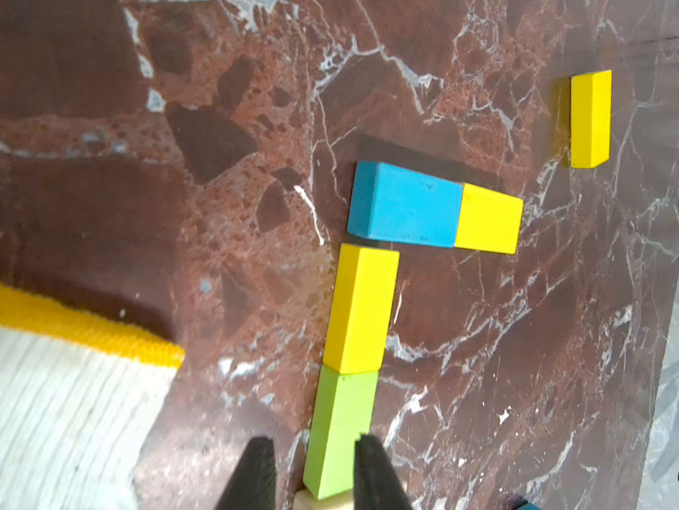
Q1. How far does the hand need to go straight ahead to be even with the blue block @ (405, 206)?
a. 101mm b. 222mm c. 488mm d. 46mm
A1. a

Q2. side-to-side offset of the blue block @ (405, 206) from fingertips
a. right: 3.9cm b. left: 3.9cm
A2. a

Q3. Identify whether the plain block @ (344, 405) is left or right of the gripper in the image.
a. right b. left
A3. a

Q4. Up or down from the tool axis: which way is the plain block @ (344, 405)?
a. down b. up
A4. a

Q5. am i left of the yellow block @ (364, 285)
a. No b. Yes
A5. b

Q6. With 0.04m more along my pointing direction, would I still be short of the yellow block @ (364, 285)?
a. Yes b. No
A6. a

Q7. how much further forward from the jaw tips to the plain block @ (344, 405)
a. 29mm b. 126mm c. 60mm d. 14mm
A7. c

